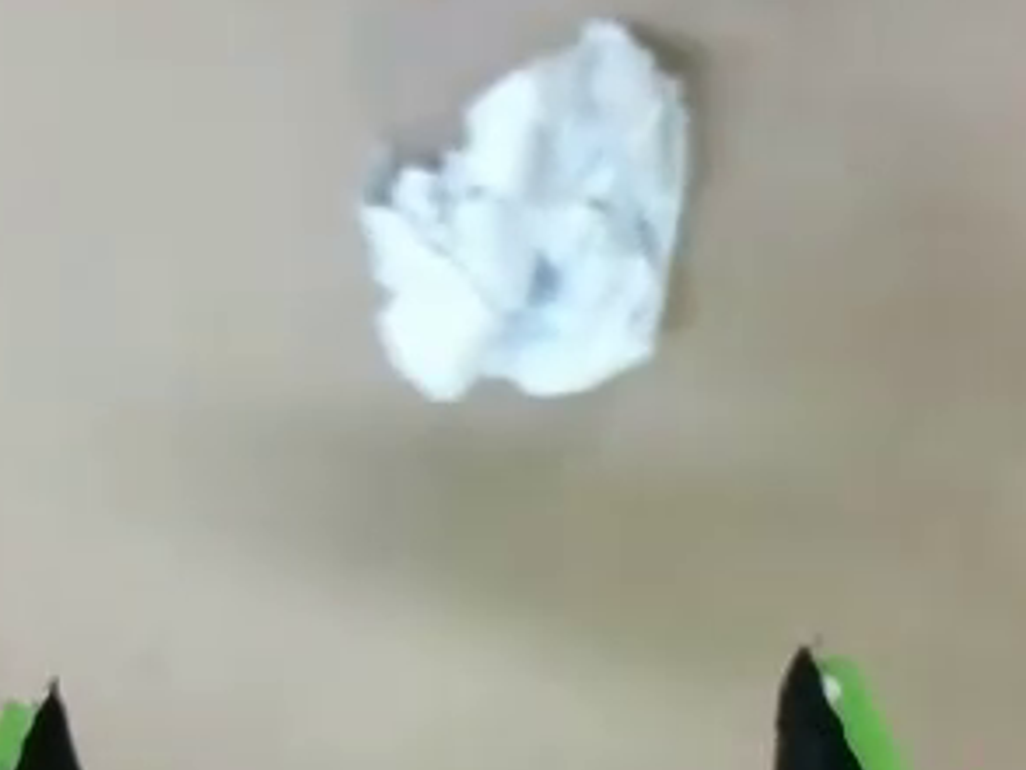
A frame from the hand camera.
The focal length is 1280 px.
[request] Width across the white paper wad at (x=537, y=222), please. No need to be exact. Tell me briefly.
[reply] 54 mm
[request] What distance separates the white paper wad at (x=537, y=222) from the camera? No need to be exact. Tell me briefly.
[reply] 199 mm or so.
